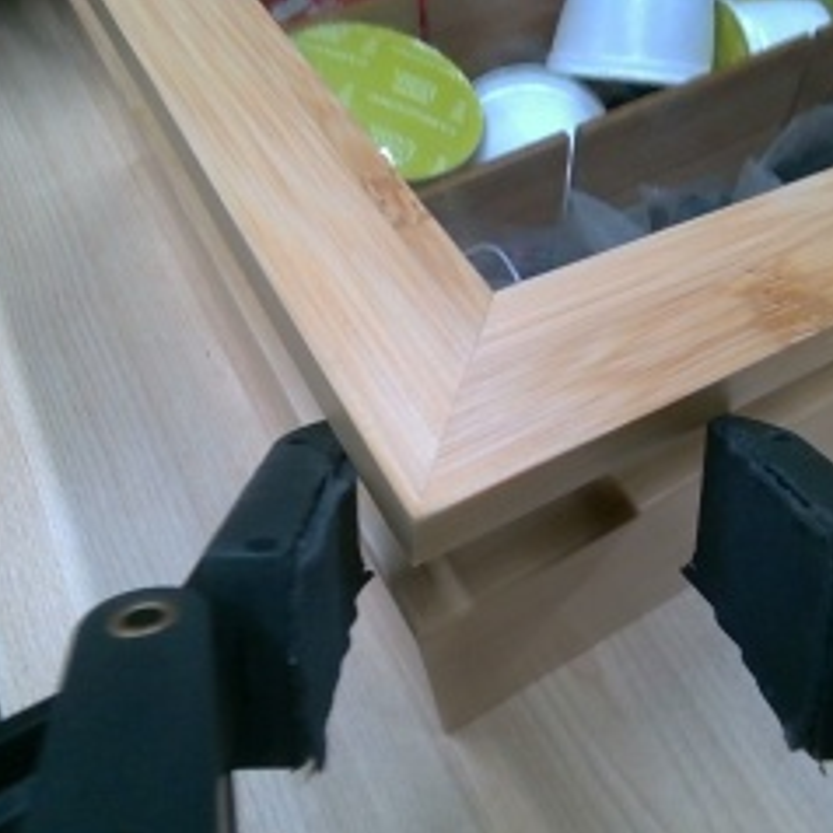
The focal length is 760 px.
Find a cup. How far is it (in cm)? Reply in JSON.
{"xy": [631, 40], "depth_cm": 19.5}
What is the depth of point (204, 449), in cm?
20.8
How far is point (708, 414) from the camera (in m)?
0.089
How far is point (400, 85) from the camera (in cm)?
18.1
